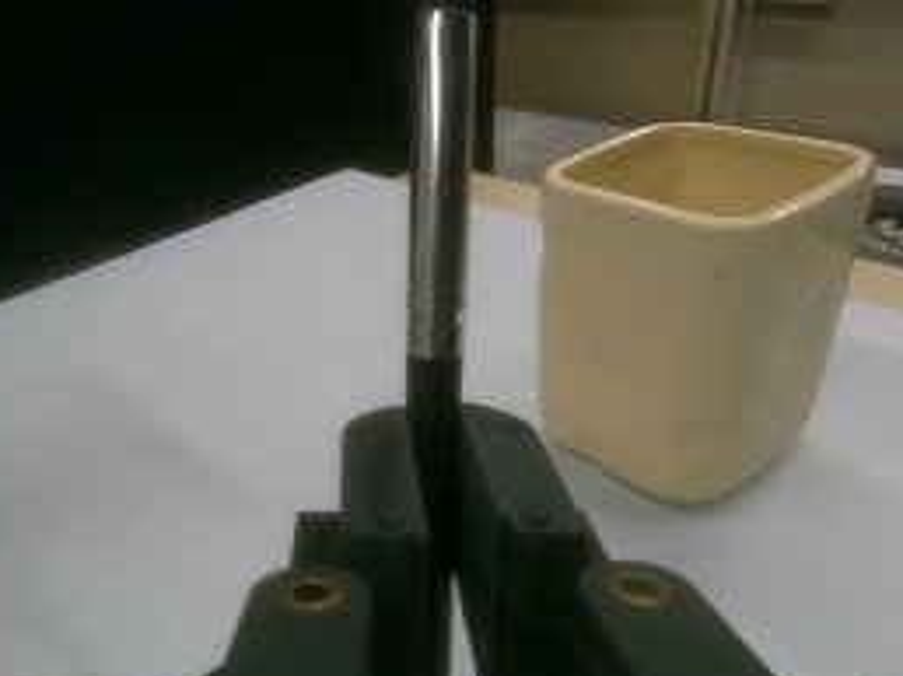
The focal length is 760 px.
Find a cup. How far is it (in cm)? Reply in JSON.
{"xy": [666, 288], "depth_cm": 22.7}
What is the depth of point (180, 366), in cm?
39.7
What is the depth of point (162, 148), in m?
0.811
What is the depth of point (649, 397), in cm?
25.1
